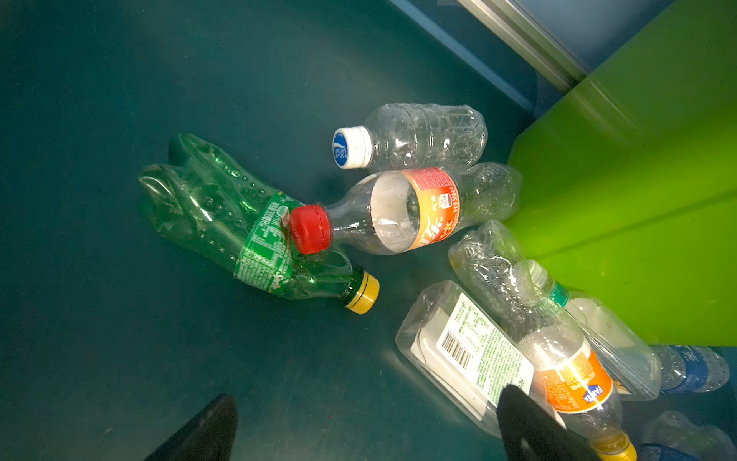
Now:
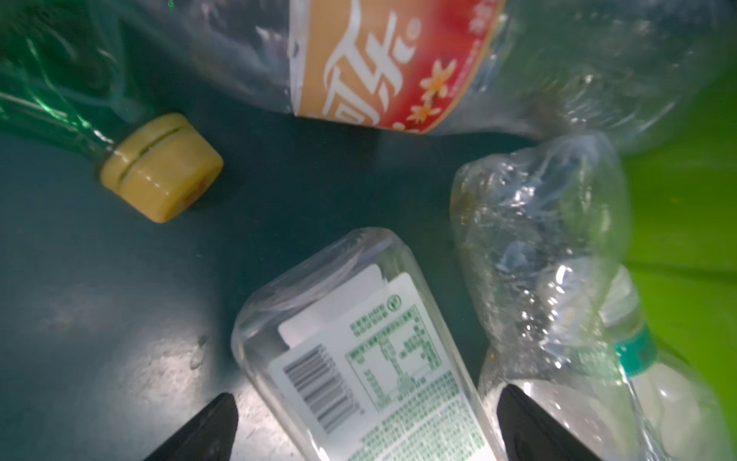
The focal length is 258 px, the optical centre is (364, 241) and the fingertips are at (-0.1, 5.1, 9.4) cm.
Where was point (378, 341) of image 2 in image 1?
[465, 322]
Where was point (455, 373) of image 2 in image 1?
[496, 328]
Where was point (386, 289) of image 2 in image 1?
[459, 300]
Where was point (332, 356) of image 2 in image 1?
[454, 334]
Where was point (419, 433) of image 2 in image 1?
[496, 361]
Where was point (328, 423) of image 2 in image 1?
[463, 365]
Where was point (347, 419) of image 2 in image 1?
[469, 361]
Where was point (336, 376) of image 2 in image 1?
[458, 342]
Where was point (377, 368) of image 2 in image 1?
[469, 335]
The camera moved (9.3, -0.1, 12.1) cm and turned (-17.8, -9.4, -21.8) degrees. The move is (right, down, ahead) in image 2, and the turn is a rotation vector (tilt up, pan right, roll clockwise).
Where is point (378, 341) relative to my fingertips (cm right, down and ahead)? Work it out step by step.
Match in image 1: (465, 322)
Lens distortion: small
Corrected for the turn = (465, 322) rotated by (17.8, 9.4, 21.8) degrees = (484, 283)
Shift in x = 484 - 378 = 106 px
Pixels from centre = 484 - 364 = 120 px
Depth = (focal length * move right - pixels from centre * move ahead) / shift = (258 * 9.3 - 120 * 12.1) / 106 = (2399.4 - 1452) / 106 = 947.4 / 106 = 8.9 cm
Right of the camera ~ 0.5 cm
Down from the camera ~ 3.2 cm
From the fingertips = (right, down, depth) - fingertips = (0.5, 3.2, 8.9) - (-0.1, 5.1, 9.4) = (0.6, -1.9, -0.5) cm
Is that point where the fingertips would close? no
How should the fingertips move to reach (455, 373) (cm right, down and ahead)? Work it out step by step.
Match in image 1: (496, 328)
Lens distortion: small
Corrected for the turn = (496, 328) rotated by (17.8, 9.4, 21.8) degrees = (511, 300)
Shift in y = 300 - 373 = -73 px
Pixels from centre = 300 - 241 = 59 px
Depth = (focal length * move down - pixels from centre * move ahead) / shift = (258 * (-0.1) - 59 * 12.1) / (-73) = (-25.8 - 713.9) / (-73) = -739.7 / (-73) = 10.1 cm
Right of the camera ~ 3.6 cm
Down from the camera ~ 4.8 cm
From the fingertips = (right, down, depth) - fingertips = (3.6, 4.8, 10.1) - (-0.1, 5.1, 9.4) = (3.7, -0.3, 0.7) cm
Is that point where the fingertips would close? maybe
